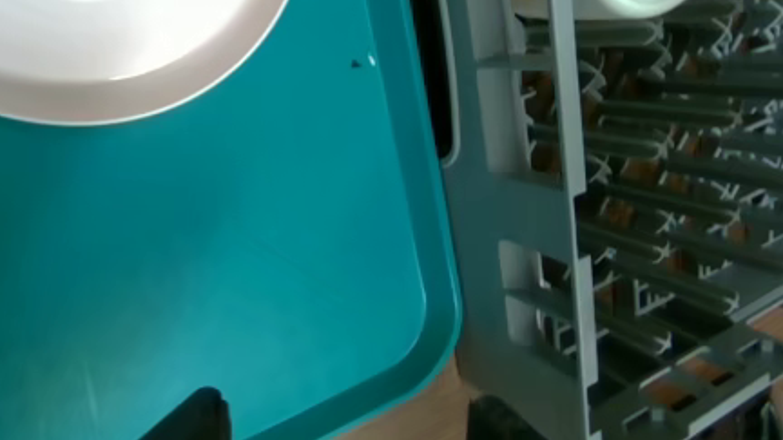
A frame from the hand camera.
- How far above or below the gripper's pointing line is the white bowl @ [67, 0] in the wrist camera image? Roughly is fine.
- up 4 cm
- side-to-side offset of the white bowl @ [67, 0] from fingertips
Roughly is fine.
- left 11 cm
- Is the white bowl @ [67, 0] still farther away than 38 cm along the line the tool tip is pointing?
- no
